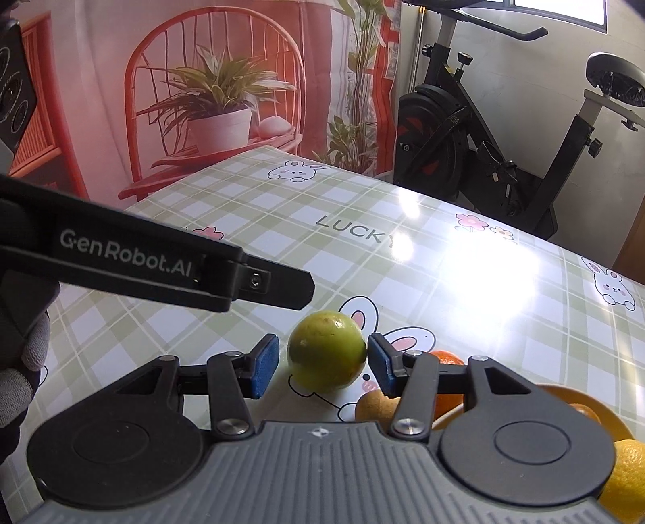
Q: Is the point at x=256, y=231 set back farther from the camera than the point at x=151, y=115? Yes or no?
A: No
Q: depth of the point at x=69, y=273
Measure in meters. A rough figure will do. Digits only.
A: 0.05
Q: Tell me the distance between the point at x=256, y=231 and the point at x=69, y=273. Measure in meters. A rough figure will do. Digits only.
A: 0.26
Q: Figure out whether the point at x=189, y=128 or the point at x=475, y=219 is nearer the camera.
A: point at x=475, y=219
Q: Who is nearer to the camera, the point at x=443, y=67 or the point at x=553, y=224?
A: point at x=553, y=224
Q: What is the true 3D distance from the point at x=553, y=224 to the point at x=189, y=128, in meters? A rough figure will do. Digits only.
A: 1.01
